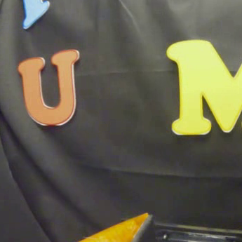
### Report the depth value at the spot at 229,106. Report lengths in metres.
0.556 m.

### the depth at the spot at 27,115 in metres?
0.870 m.

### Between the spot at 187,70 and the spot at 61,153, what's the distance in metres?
0.573 m.

